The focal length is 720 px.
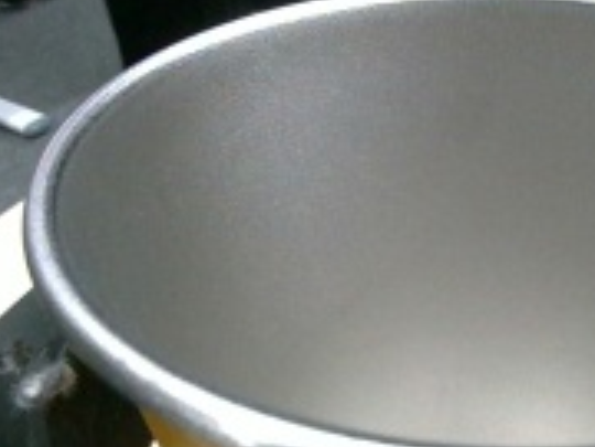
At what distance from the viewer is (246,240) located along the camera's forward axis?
0.090 m

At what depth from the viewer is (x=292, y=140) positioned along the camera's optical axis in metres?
0.088

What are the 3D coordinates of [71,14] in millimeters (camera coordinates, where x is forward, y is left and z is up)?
(2277, 676, 634)

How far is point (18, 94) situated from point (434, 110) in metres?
1.977

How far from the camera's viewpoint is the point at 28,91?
191.6 centimetres

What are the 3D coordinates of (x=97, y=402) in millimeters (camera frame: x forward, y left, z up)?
(77, 20, -18)

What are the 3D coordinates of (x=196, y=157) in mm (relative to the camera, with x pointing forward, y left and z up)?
(80, 11, 7)

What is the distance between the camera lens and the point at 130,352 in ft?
0.161

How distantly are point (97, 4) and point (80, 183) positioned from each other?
7.974 ft

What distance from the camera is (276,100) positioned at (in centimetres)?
8.5

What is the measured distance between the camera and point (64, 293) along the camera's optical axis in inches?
2.14

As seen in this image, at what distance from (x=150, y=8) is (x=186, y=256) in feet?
4.774

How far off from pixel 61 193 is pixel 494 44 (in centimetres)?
5.3

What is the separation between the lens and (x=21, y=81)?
1.963 meters

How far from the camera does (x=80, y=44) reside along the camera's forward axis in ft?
6.896

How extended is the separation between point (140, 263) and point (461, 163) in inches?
1.77

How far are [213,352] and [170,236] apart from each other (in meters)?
0.018

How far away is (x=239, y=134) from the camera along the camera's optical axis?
0.275ft
